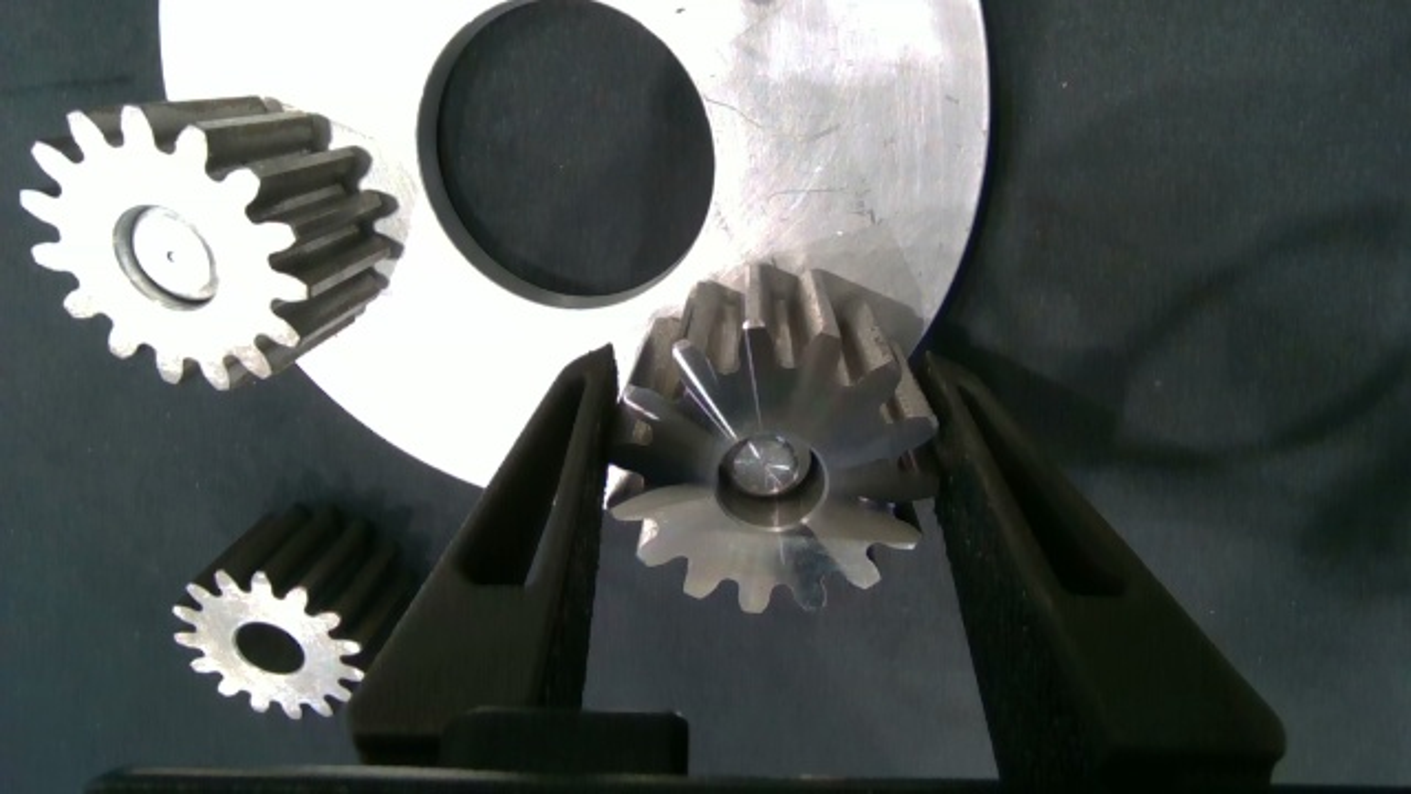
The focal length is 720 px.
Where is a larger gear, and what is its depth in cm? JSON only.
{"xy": [208, 210], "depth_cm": 10.0}
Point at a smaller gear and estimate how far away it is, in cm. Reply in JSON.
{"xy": [287, 636], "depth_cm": 15.8}
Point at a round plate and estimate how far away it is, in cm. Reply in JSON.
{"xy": [841, 80], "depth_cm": 11.0}
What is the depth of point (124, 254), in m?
0.10
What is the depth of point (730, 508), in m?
0.11
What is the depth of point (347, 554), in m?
0.16
